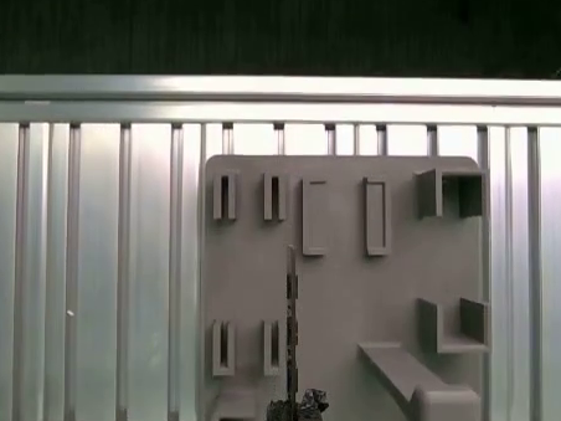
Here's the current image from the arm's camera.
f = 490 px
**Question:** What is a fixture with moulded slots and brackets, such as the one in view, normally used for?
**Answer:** It is normally used to hold parts in fixed positions.

**Question:** If you stretched a string from the surface at (303,319) straight to the gray holder tray at (338,309), how long would it be in mm?
**Answer:** about 27 mm

**Question:** Let me know whether the surface at (412,41) is farther from the camera than 2000 mm.
**Answer:** nope

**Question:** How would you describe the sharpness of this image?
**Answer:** Slightly soft and low in resolution.

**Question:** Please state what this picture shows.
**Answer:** The picture shows a gray plate with raised slots and brackets resting on a grooved, silver metallic surface, with a thin dark vertical object in front of it and a dark area along the top.

